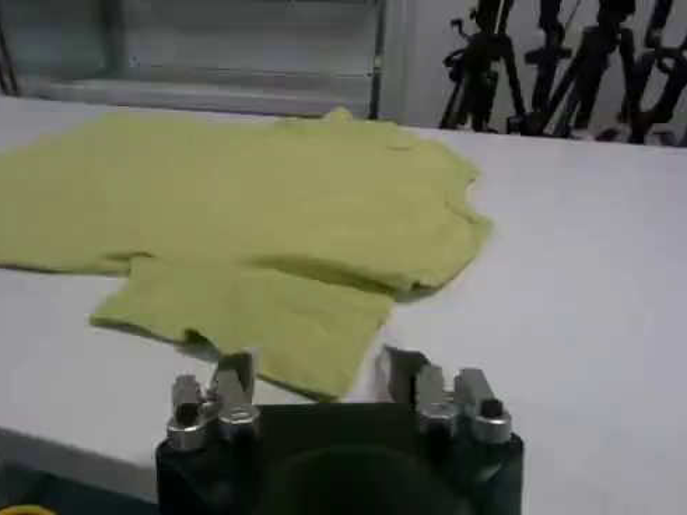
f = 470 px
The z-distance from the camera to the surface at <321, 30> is 138.8 cm.
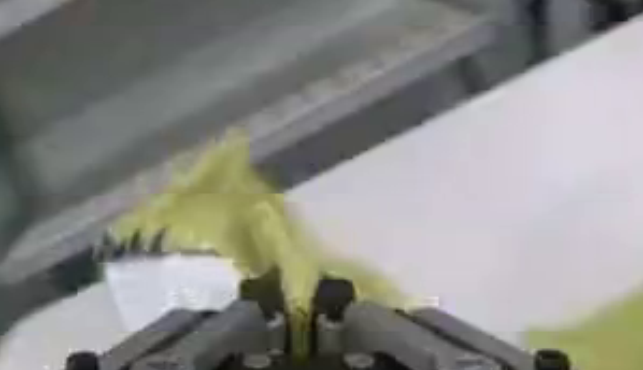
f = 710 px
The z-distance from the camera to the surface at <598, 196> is 44.5 cm.
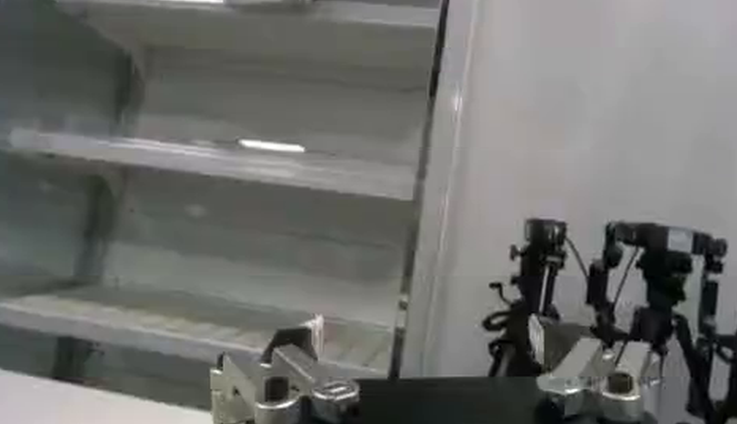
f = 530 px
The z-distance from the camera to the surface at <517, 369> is 96.2 cm.
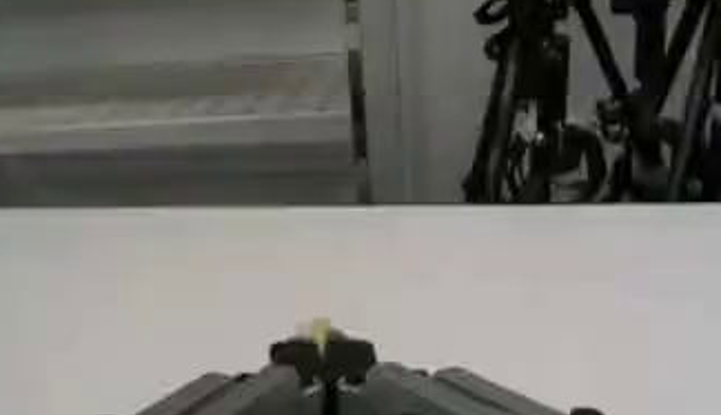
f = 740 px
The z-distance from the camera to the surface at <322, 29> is 133.4 cm.
